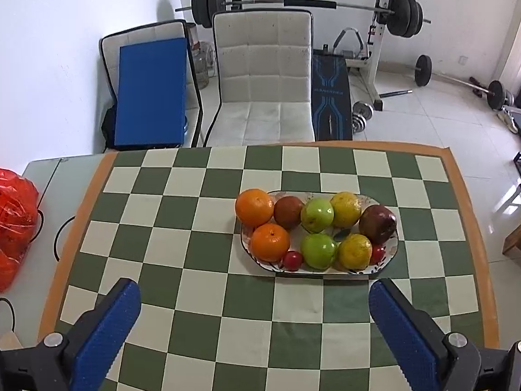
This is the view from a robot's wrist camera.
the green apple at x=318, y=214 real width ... 0.057 m
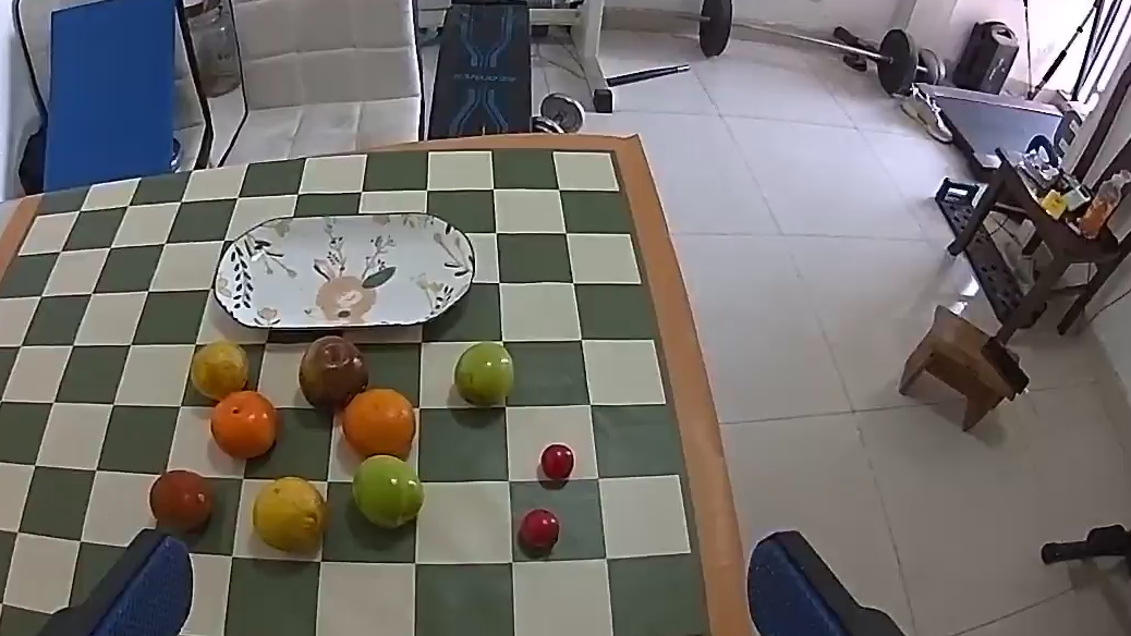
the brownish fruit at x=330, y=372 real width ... 0.065 m
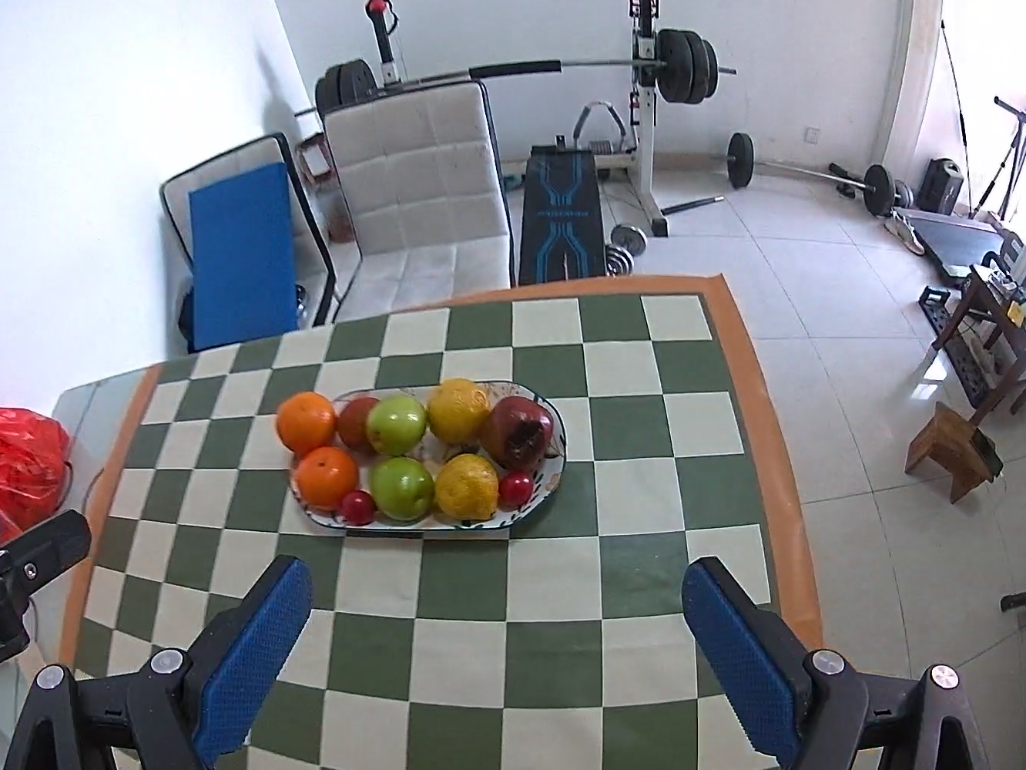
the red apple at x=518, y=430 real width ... 0.058 m
